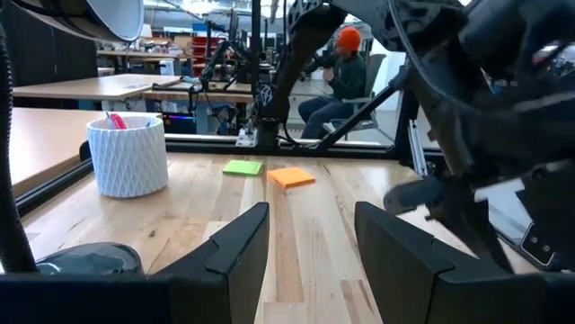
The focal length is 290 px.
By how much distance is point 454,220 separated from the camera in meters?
0.212

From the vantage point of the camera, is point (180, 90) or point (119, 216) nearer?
point (119, 216)

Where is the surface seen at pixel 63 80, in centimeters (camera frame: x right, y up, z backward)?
(-186.9, 69.2, -237.9)

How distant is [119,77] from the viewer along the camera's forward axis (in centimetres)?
288.9

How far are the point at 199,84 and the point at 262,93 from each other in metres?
1.676

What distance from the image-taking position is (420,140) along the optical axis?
29.25 inches

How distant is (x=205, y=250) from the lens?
0.222ft

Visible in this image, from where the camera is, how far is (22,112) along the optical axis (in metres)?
1.186

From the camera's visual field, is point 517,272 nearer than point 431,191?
No

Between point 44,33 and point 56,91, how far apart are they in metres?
0.642

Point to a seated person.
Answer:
(346, 67)

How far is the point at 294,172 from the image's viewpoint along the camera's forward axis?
0.654 m

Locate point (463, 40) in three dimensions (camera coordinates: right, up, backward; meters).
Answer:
(0.131, 0.093, -0.216)

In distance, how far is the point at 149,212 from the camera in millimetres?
467

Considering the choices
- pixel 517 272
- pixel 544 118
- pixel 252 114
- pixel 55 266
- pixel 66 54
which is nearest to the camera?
pixel 544 118

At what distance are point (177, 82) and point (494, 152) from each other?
109.15 inches

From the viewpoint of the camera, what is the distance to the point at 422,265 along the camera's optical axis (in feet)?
0.207

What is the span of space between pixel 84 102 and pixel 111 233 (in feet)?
6.793
